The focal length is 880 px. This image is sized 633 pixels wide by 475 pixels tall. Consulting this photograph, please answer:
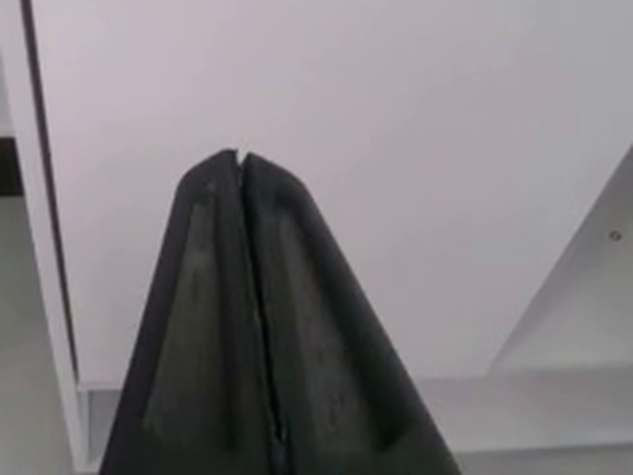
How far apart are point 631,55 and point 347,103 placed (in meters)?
0.091

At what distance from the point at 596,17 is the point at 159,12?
0.134 metres

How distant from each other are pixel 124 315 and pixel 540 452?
0.332 m

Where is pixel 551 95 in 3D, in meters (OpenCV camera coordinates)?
(0.077, -0.048, 0.309)

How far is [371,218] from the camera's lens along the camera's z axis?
35.0 centimetres

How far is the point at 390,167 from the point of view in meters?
0.327

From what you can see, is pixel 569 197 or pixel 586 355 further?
pixel 586 355

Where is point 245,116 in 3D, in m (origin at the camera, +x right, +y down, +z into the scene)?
(-0.025, -0.040, 0.294)

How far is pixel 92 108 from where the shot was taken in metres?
0.280

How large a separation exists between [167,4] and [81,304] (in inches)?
6.50

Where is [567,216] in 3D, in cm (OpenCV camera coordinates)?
(9.7, -0.9, 36.7)

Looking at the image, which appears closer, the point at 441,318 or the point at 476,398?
the point at 441,318

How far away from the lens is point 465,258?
382 millimetres

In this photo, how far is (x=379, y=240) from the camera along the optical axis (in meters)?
0.363

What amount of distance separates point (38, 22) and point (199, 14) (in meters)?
0.048

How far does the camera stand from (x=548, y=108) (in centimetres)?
31.4

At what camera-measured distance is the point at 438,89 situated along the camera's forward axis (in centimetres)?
29.8

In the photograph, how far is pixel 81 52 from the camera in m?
0.260

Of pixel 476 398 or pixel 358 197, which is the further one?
pixel 476 398

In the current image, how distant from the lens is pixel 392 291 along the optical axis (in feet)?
1.294

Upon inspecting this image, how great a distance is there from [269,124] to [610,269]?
0.301 meters
